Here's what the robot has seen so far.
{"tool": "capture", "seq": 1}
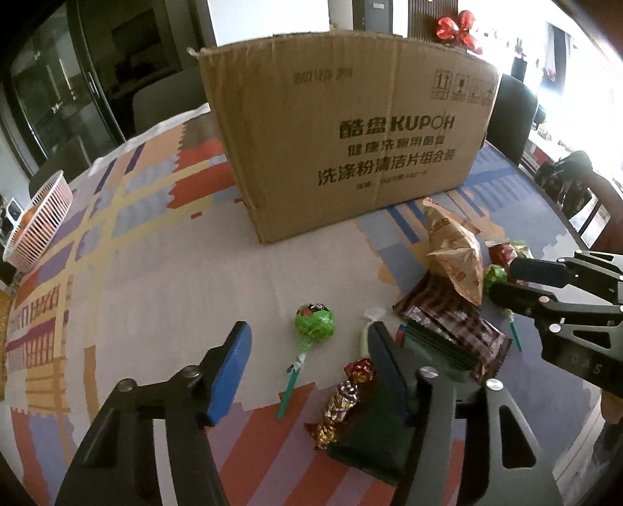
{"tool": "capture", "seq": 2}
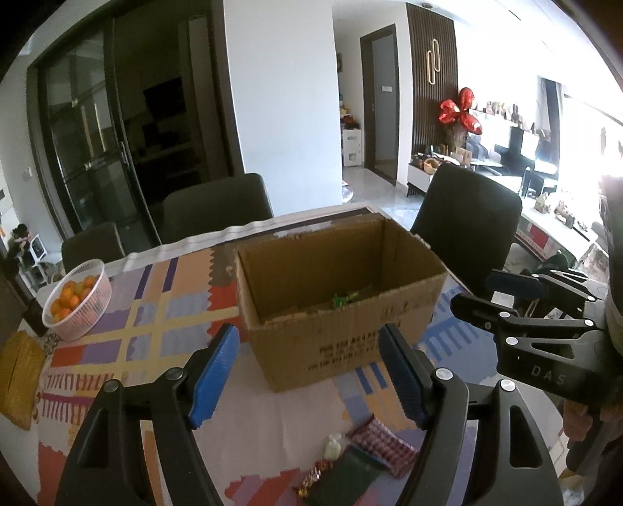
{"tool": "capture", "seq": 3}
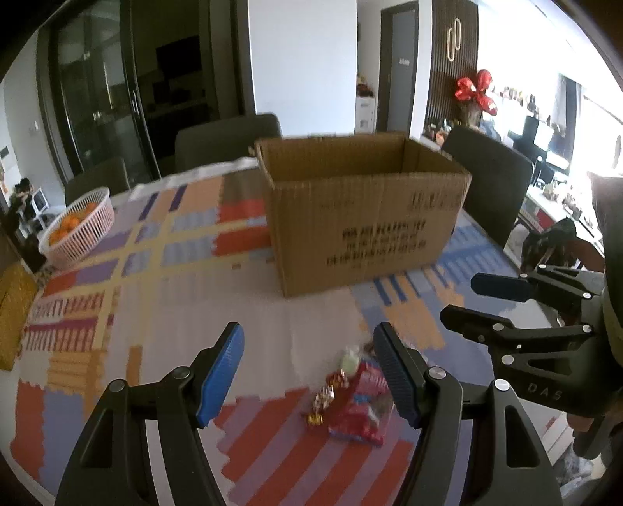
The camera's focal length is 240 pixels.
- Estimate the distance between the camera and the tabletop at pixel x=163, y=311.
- 27.6 centimeters.
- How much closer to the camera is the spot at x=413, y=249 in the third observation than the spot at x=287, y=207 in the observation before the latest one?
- 121.0 centimeters.
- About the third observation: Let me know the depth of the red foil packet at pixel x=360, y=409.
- 18.5 centimeters.
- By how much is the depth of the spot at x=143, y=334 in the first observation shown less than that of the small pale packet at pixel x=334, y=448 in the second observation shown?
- 6.1 centimeters.
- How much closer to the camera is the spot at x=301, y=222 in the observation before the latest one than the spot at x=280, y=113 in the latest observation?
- 50.8 centimeters.
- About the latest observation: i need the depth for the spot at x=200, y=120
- 242.3 centimeters.
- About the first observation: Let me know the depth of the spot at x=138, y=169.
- 31.5 centimeters.
